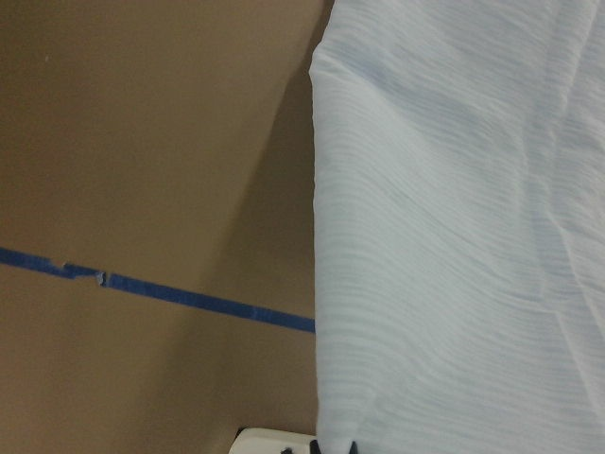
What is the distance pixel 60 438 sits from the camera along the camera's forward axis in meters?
0.289

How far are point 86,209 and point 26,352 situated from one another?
0.326 feet

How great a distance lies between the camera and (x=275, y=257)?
0.985 ft

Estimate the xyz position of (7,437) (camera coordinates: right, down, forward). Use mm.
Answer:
(-193, 136, 285)

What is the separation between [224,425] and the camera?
304 mm

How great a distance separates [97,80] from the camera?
0.903ft

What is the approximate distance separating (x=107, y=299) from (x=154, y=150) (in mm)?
100

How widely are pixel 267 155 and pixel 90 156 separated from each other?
112 millimetres

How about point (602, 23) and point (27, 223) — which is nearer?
point (27, 223)

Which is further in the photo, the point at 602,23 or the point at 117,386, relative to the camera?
the point at 602,23

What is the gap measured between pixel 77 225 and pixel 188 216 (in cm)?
6.9

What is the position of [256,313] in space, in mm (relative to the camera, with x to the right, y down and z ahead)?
(-32, 57, 301)

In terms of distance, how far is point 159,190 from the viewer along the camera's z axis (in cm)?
28.4

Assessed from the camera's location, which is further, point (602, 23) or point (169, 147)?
point (602, 23)

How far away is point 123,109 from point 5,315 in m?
0.150

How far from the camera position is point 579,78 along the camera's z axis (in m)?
0.320

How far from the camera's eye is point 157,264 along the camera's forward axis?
287 mm

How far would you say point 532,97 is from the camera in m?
0.313

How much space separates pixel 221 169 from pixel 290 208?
5.2cm

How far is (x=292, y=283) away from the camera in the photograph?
0.996 ft

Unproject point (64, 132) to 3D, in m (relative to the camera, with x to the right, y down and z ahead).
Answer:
(-0.149, -0.061, 0.275)
